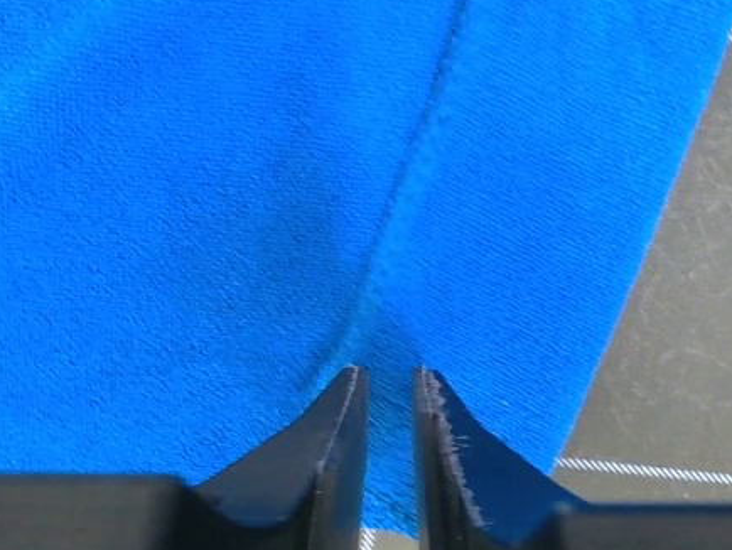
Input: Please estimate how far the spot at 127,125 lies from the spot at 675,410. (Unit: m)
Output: 0.150 m
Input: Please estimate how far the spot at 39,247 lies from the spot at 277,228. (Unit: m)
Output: 0.055 m
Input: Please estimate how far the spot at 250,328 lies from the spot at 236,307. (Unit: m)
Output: 0.006 m
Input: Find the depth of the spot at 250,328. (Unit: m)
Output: 0.158 m
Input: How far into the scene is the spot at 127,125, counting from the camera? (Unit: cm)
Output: 14.8 cm
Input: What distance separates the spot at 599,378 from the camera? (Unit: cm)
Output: 16.4 cm
